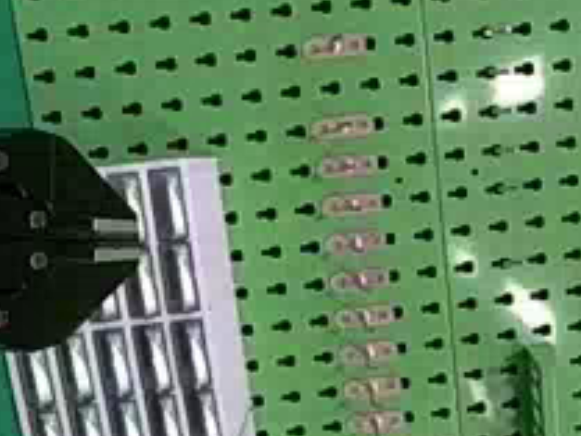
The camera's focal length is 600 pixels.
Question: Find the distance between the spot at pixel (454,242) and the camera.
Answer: 76.9 centimeters

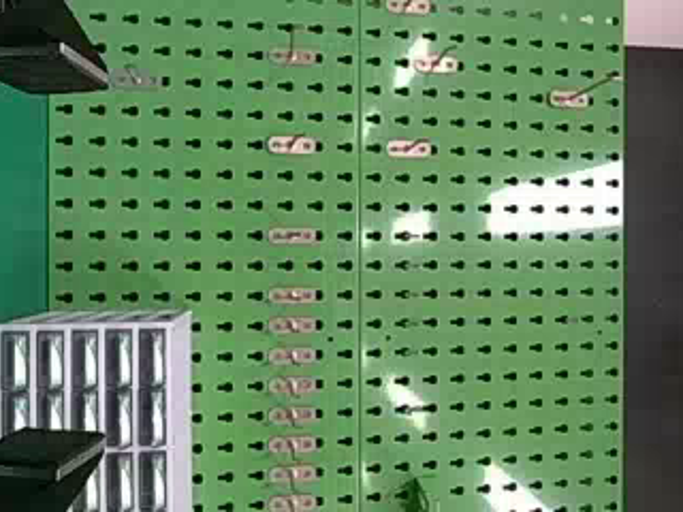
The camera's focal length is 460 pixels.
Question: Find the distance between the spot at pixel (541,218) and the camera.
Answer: 83.4 centimeters

